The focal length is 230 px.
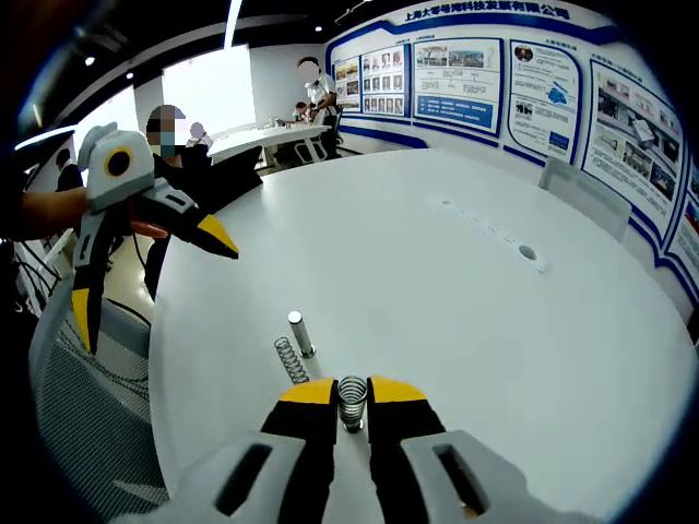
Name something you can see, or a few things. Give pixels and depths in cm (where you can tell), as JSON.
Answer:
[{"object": "loose spring", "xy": [286, 361], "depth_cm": 20.4}, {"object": "bare pin", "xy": [297, 333], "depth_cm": 18.7}, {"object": "small spring", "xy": [352, 403]}]

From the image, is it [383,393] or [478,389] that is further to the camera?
[478,389]

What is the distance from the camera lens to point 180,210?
15.9cm

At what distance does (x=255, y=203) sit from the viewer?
0.504m

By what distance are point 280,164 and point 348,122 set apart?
1989 millimetres

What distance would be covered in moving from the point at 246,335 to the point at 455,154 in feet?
3.547

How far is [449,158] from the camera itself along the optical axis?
80.9cm

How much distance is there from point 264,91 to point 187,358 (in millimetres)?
4585

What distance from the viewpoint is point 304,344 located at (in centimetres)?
19.9

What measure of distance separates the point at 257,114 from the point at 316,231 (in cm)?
430.9

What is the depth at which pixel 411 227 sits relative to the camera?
38.8 centimetres

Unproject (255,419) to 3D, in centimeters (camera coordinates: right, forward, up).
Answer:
(-8.7, 16.0, -13.3)

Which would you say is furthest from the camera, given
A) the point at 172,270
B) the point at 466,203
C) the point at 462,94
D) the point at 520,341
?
the point at 462,94

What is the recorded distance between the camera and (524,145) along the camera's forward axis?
4.440 ft

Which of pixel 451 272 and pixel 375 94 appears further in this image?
pixel 375 94

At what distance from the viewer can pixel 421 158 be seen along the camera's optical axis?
30.85 inches

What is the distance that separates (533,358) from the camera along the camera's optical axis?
185 mm

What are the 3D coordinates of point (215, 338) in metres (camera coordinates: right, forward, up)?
(-0.160, 0.226, -0.080)
